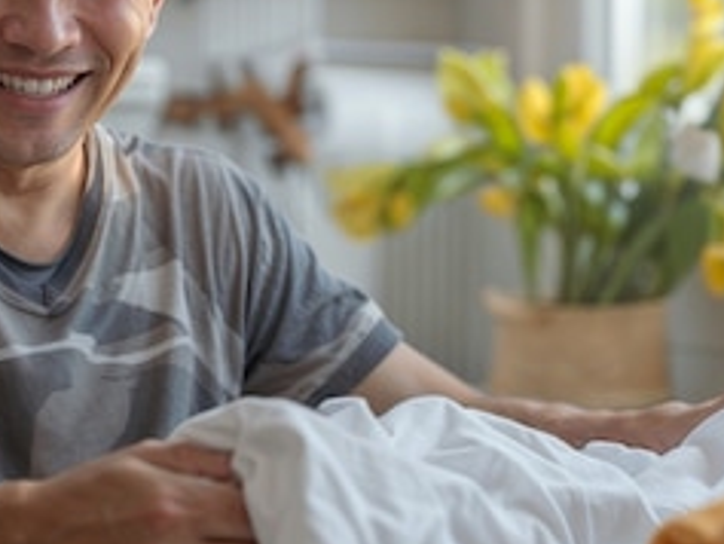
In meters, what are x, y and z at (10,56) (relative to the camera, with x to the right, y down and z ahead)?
(-0.22, -0.14, 1.65)

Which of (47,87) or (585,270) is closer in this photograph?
(47,87)

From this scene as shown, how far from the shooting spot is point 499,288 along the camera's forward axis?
2.93 m

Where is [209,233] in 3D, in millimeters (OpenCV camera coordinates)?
(-106, -26, 1793)

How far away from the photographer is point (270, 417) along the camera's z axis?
117 centimetres

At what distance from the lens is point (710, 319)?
2.64m

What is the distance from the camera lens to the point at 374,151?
108 inches

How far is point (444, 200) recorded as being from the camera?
2.68 meters

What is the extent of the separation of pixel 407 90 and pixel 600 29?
0.24 m

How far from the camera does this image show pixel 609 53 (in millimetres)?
2852

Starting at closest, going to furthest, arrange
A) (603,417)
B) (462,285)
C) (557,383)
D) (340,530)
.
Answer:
(340,530) → (603,417) → (557,383) → (462,285)

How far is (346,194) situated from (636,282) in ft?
1.02

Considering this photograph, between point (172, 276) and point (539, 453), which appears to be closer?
point (539, 453)

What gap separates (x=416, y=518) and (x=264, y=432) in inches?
3.1

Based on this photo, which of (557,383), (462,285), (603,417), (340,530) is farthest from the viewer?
(462,285)

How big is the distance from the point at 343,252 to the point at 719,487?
1.60 meters

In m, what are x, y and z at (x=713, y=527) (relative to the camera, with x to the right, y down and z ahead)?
(0.14, 0.10, 1.06)

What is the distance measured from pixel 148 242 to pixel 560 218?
84cm

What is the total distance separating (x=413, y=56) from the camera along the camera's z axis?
9.78ft

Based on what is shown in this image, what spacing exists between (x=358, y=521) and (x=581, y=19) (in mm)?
1797

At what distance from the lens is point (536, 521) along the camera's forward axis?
1.22 meters

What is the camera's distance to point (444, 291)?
2.95m

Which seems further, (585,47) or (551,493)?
(585,47)
